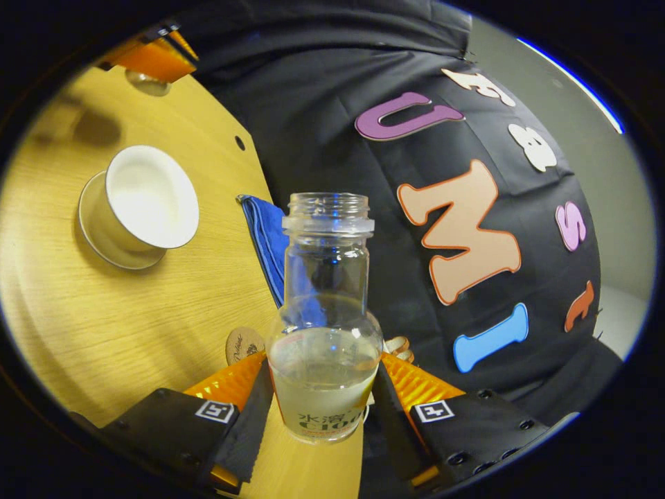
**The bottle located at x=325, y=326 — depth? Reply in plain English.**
The distance between the lens and the bottle located at x=325, y=326 is 88 mm.

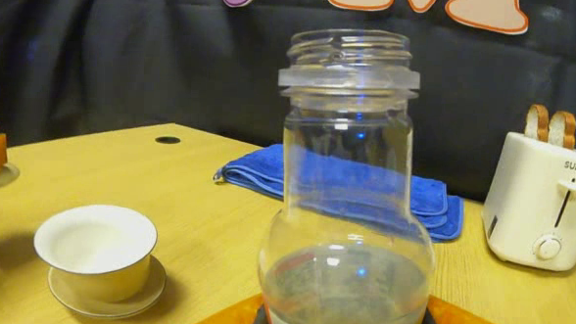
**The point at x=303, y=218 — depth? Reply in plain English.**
The distance between the lens and the point at x=303, y=218 is 93 mm.

